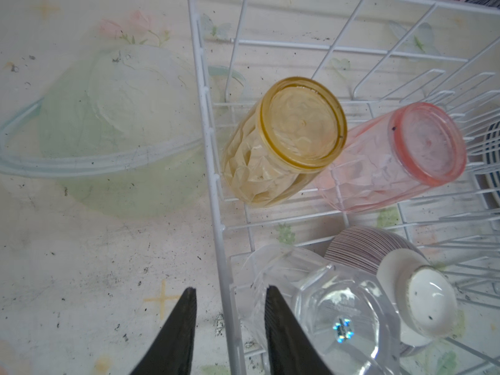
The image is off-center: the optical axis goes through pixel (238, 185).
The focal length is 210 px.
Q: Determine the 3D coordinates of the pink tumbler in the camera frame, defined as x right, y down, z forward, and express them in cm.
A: 12.2, -1.7, 15.1
